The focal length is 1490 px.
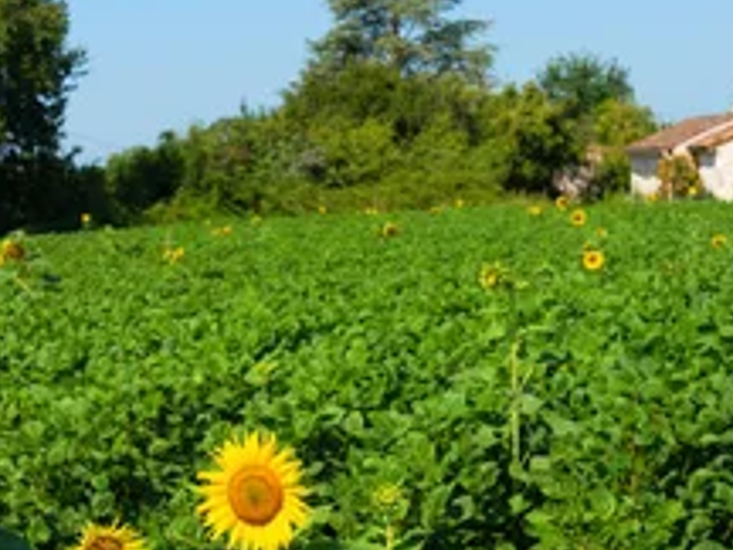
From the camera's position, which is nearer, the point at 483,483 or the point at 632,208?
the point at 483,483

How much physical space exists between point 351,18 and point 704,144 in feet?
73.5

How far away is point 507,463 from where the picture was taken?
175 inches

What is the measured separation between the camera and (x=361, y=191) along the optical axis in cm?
4284

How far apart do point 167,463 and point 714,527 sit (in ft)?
5.44

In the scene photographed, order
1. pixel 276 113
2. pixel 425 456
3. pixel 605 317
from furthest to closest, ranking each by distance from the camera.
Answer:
1. pixel 276 113
2. pixel 605 317
3. pixel 425 456

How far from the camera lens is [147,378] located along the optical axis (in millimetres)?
5230

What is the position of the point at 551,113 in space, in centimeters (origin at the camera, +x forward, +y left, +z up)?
(5606, -687, 603)

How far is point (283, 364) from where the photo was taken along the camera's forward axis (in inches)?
219

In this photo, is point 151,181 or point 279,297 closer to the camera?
point 279,297

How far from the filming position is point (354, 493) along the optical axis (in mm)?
3584

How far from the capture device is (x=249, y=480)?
2790mm

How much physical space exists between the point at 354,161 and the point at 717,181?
17053 mm

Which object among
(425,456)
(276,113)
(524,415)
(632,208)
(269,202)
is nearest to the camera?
(425,456)

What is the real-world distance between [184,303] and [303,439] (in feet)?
19.0

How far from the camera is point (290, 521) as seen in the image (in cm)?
278

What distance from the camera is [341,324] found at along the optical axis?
25.6 ft

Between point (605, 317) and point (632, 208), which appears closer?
point (605, 317)

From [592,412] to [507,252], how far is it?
11.6m

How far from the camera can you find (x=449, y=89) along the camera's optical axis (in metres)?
62.1

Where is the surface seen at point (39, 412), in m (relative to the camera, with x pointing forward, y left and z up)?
(4.80, 1.07, -0.45)

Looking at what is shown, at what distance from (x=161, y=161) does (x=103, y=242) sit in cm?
2396

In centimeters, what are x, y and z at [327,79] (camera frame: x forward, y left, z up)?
(6842, 182, 900)
